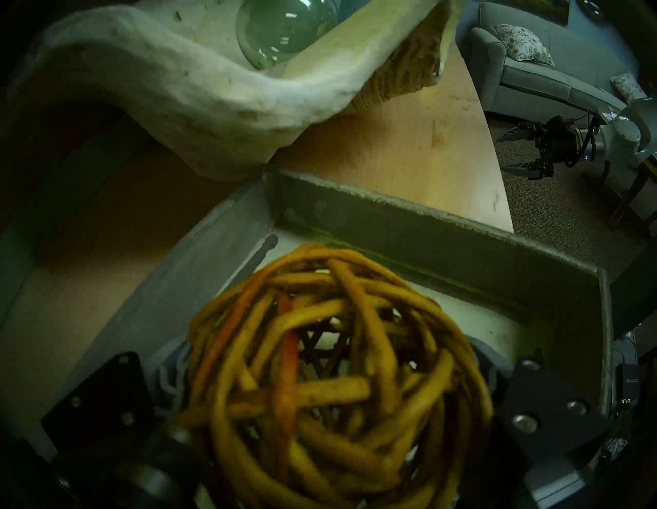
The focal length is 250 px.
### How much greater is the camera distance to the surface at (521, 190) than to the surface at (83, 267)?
112.7 centimetres

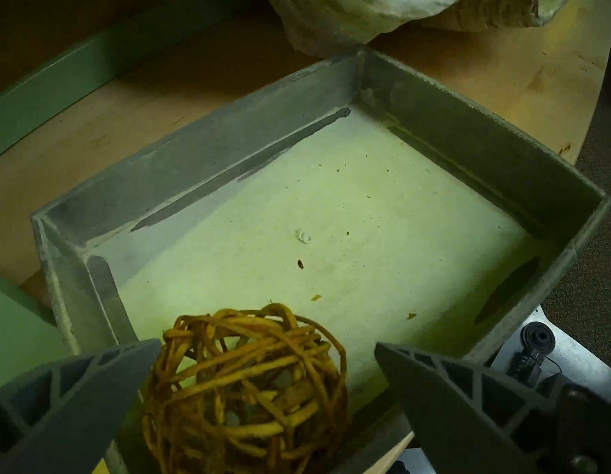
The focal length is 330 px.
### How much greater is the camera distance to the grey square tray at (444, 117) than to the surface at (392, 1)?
3.6 centimetres

